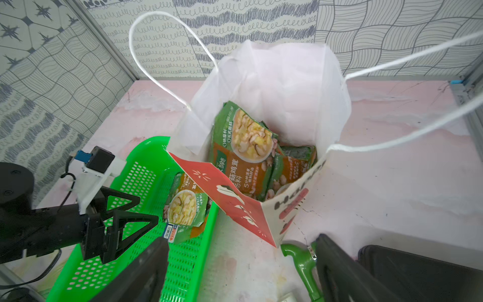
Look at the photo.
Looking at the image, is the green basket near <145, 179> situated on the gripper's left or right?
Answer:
left
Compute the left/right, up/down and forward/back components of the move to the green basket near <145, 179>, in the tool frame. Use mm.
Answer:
249 to the left, 179 down, 295 forward
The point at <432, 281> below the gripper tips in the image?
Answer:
yes
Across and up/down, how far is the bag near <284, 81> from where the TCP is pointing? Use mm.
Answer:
68 to the right, 56 up
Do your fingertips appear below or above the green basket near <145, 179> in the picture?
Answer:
below
